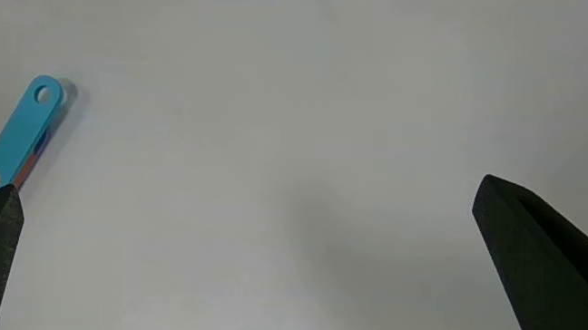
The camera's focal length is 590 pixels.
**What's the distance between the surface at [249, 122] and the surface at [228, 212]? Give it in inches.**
1.7

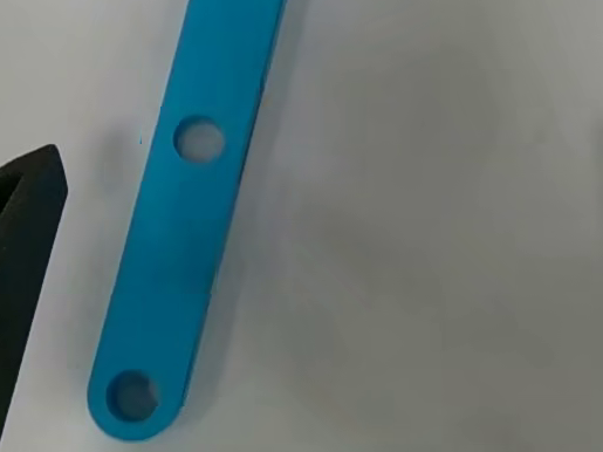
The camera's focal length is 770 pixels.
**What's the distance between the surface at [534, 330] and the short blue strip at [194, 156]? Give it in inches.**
3.0

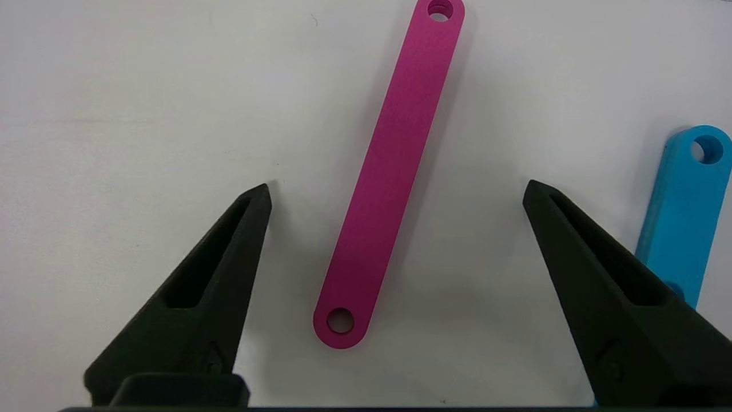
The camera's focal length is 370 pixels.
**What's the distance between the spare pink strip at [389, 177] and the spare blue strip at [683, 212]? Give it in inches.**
3.8

